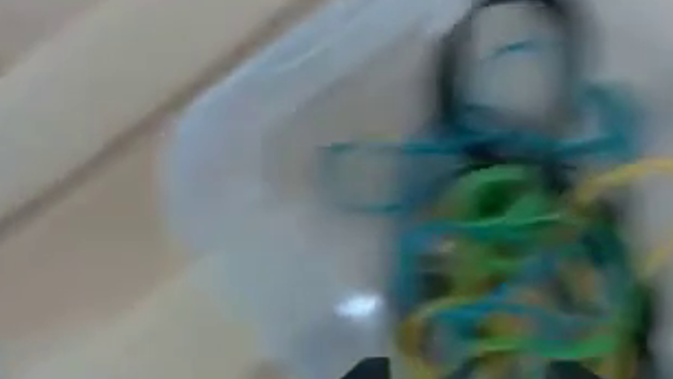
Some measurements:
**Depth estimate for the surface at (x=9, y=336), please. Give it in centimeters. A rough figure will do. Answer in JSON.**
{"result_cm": 26}

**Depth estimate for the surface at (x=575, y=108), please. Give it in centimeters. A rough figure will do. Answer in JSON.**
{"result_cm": 24}

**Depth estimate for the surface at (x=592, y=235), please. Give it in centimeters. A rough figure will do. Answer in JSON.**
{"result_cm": 22}

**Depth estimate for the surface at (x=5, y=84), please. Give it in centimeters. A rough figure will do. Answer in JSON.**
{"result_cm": 25}

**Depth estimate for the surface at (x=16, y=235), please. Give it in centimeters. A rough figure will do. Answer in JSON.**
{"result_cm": 26}

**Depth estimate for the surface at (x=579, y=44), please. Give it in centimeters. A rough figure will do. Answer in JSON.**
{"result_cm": 25}

